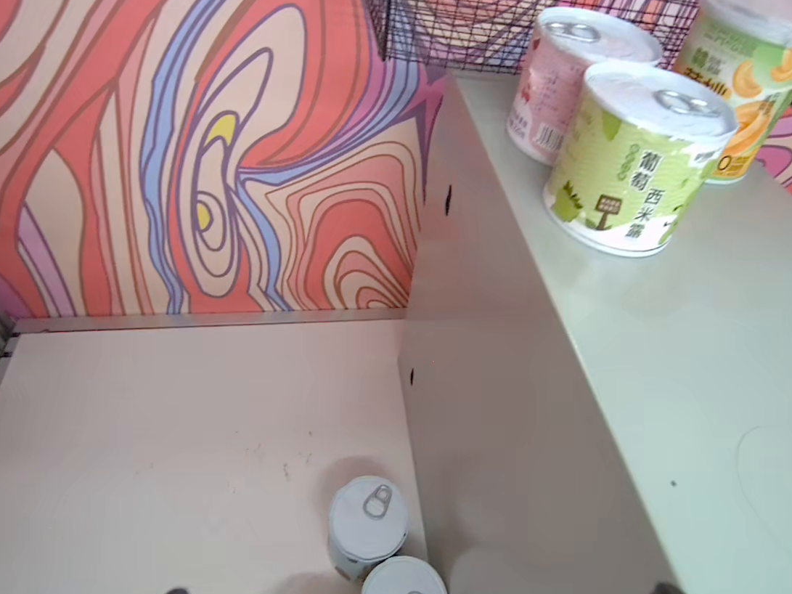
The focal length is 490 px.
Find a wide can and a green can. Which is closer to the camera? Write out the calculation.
Wide can: at (762, 35), depth ≈ 26.6 cm
Green can: at (651, 133), depth ≈ 21.7 cm
Comparison: 21.7 < 26.6
Closer to the camera: green can
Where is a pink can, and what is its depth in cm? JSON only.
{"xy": [578, 38], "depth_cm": 28.0}
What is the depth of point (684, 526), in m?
0.165
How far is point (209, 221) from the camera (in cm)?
58.6
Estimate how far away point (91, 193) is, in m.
0.535
